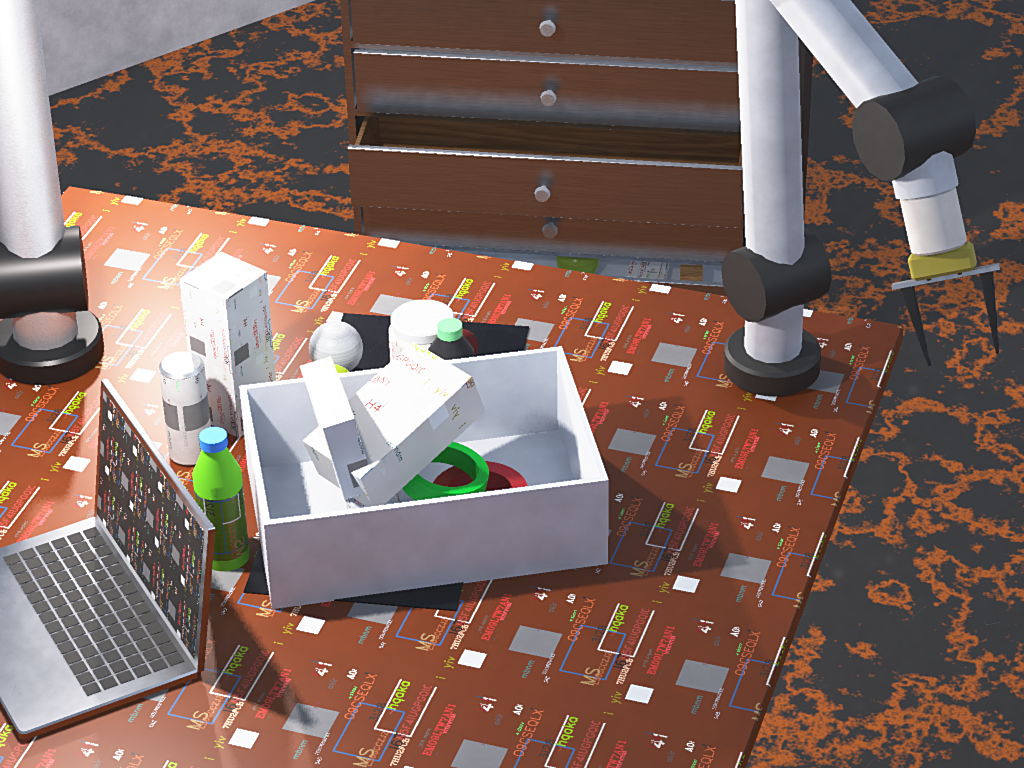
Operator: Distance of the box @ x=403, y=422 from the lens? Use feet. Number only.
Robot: 9.7
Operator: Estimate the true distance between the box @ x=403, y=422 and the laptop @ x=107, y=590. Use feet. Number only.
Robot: 1.2
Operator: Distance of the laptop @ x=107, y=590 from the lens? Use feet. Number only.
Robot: 9.7
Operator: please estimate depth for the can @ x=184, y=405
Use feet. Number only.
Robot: 10.2
